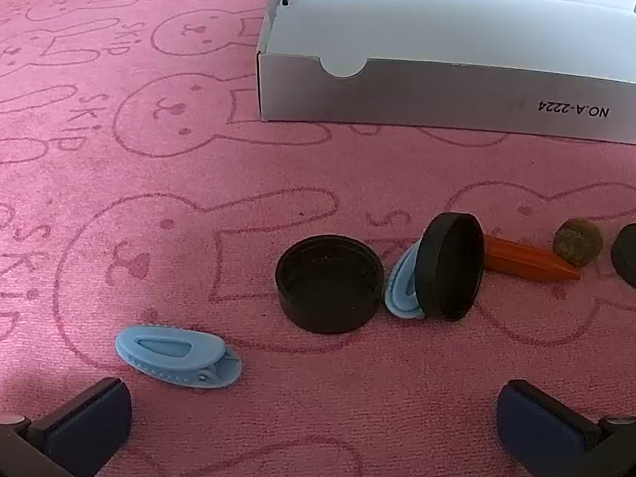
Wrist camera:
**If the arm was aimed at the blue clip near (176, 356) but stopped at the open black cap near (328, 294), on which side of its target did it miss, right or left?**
Right

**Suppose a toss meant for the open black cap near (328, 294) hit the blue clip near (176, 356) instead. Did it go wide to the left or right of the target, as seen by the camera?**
Left

